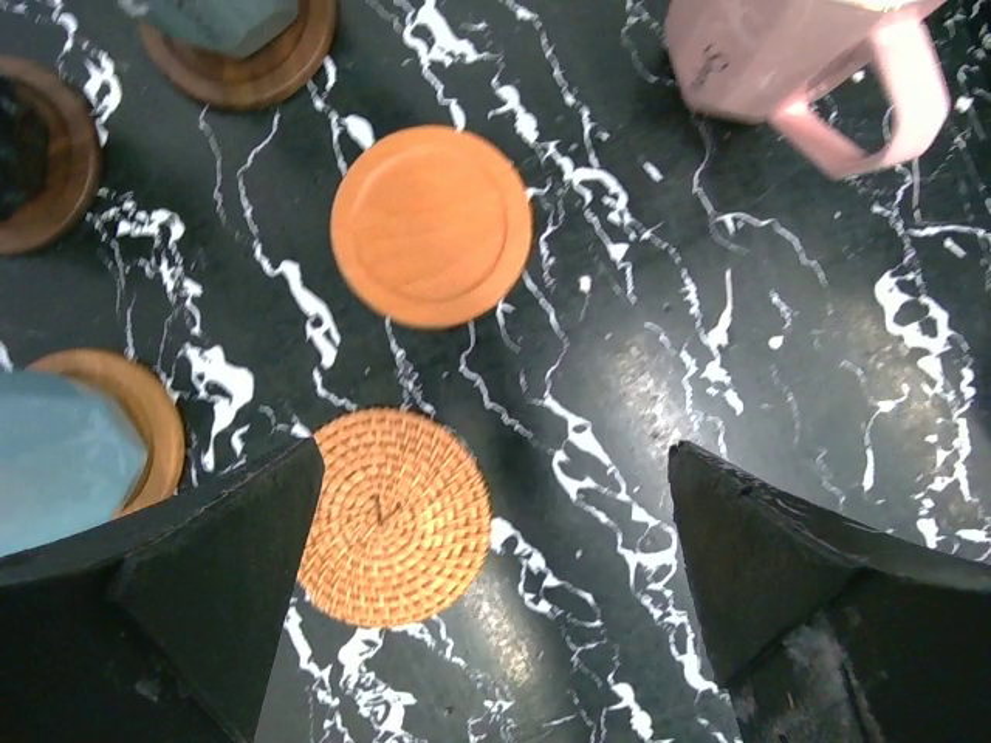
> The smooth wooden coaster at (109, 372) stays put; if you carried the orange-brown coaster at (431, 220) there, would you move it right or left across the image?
left
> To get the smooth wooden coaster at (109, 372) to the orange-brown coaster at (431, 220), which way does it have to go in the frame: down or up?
up
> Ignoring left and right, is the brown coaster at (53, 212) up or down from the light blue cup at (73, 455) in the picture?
up
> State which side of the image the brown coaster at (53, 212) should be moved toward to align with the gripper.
right
